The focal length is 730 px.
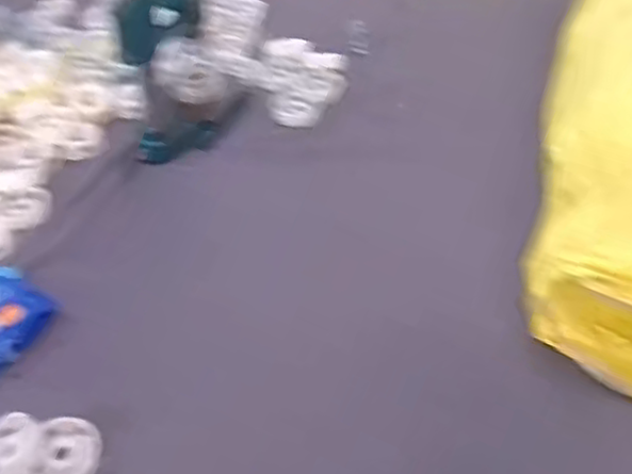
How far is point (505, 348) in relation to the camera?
81.1 centimetres

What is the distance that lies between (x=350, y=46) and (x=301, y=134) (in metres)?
0.232

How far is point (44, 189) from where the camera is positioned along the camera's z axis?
2.923 feet

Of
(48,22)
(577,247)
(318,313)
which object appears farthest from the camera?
(48,22)

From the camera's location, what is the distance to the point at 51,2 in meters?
1.243

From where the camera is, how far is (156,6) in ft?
2.790

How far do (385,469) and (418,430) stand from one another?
0.178 ft

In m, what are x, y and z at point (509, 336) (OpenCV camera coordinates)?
(0.212, 0.110, 0.817)

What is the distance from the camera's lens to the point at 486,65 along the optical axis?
1.104m

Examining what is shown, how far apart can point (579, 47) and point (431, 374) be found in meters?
0.503

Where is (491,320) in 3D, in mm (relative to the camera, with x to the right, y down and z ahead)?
(197, 94, 835)

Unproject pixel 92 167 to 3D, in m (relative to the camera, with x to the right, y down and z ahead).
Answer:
(-0.287, -0.089, 0.917)

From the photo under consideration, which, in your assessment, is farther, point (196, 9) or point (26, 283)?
point (196, 9)

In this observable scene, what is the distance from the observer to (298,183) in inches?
37.36

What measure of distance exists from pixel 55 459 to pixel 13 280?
224 millimetres

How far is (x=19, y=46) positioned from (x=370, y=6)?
22.82 inches

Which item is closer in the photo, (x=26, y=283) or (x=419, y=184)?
(x=26, y=283)

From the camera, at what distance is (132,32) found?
2.742 ft

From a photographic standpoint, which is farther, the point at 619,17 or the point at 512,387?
the point at 619,17

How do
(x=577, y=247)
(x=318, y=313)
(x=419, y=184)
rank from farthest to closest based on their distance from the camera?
(x=419, y=184) → (x=318, y=313) → (x=577, y=247)

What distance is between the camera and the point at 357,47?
114.3cm

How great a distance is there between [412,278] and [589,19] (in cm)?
45.7

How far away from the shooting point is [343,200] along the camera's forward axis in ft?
3.084
